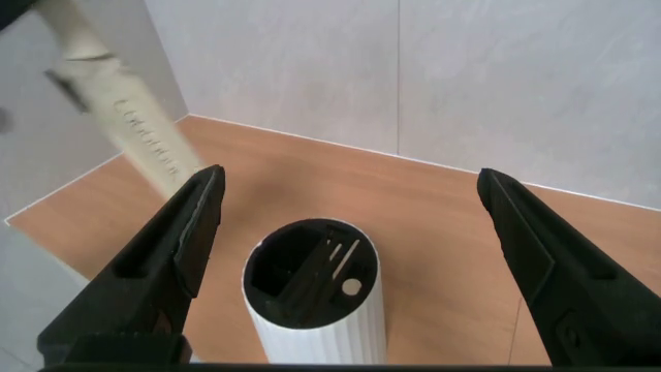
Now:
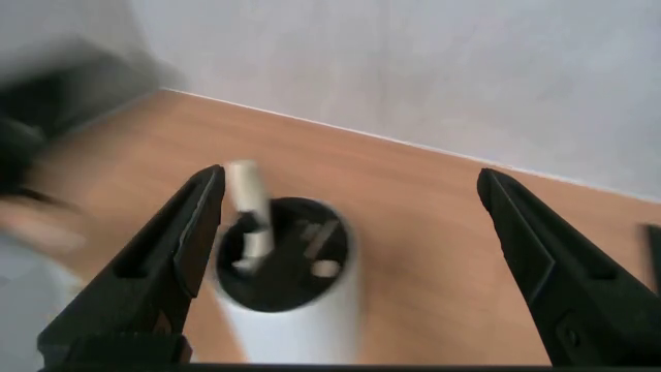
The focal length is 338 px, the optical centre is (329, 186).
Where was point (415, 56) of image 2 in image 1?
[430, 79]
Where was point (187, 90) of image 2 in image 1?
[211, 115]
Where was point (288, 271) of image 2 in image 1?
[315, 289]
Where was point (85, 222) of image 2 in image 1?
[118, 242]
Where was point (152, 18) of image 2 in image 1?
[179, 49]
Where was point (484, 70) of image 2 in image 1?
[499, 91]
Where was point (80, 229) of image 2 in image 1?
[113, 249]
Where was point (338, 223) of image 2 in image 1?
[359, 243]
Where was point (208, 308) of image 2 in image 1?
[235, 325]
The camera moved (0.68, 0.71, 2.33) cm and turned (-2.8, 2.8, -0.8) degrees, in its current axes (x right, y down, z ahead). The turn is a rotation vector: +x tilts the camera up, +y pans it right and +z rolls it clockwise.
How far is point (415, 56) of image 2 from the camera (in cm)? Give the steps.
Match in image 1: (430, 79)
Lens distortion: small
Without the rotation = (430, 79) rotated by (2.8, -2.8, 0.8) degrees = (415, 63)
Disparity in y = 63 - 56 = 7 px, too small to triangulate
Depth ~ 66.6 cm
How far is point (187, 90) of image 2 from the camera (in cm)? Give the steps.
Match in image 1: (211, 115)
Lens distortion: small
Without the rotation = (211, 115) rotated by (2.8, -2.8, 0.8) degrees = (192, 94)
Disparity in x = 192 - 187 = 5 px, too small to triangulate
Depth ~ 110.1 cm
